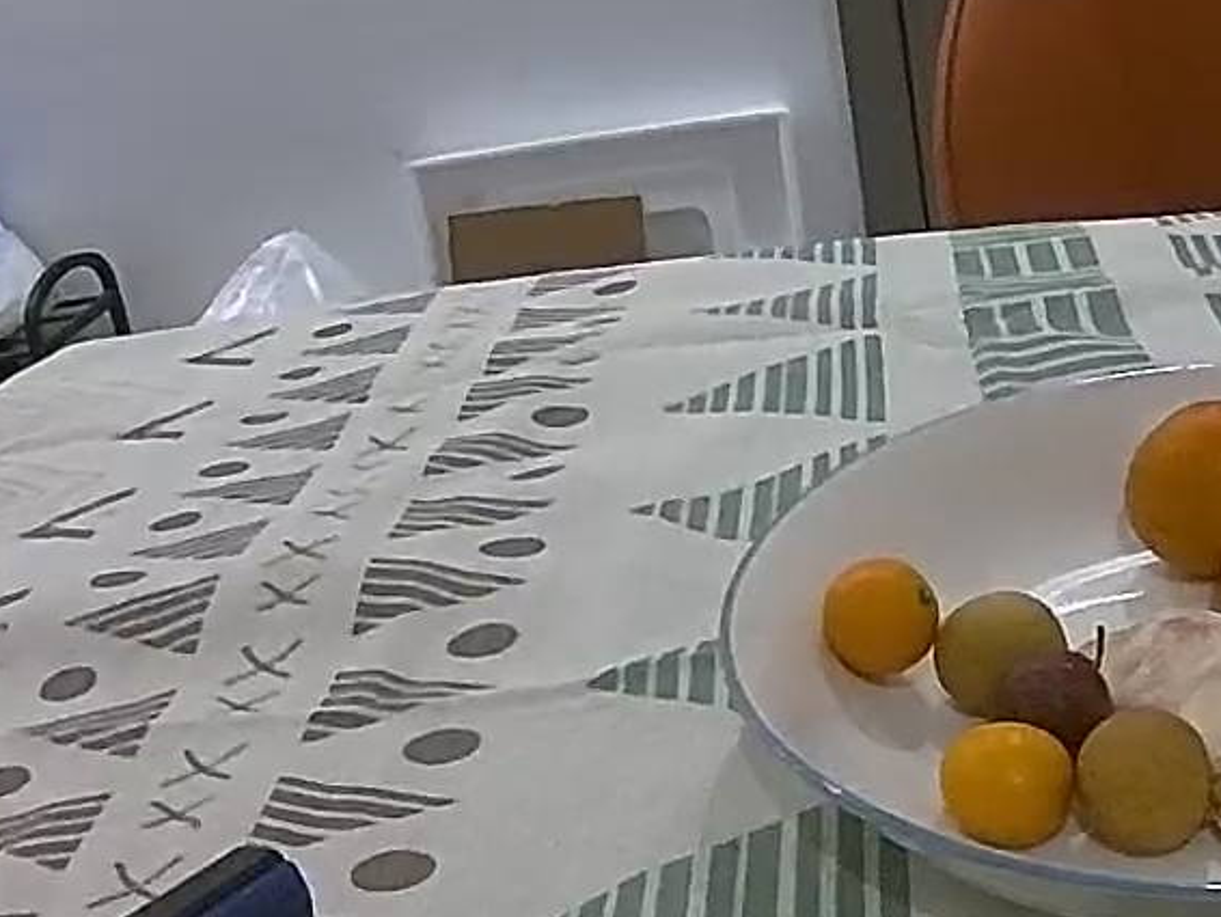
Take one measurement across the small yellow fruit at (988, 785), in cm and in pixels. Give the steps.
Actual span ~ 2.4 cm
Endpoints: (941, 785), (1073, 785)
Apparent span = 1073 - 941 = 132 px
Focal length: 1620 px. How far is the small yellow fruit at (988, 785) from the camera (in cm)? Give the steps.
Distance from the camera = focal length * actual span / apparent span = 1620 * 2.4 / 132 = 29.5 cm
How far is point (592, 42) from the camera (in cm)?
185.2
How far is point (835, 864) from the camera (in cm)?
30.9
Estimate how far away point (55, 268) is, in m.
1.913
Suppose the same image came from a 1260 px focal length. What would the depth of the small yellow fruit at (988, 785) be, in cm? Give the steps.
Distance from the camera = focal length * actual span / apparent span = 1260 * 2.4 / 132 = 22.9 cm
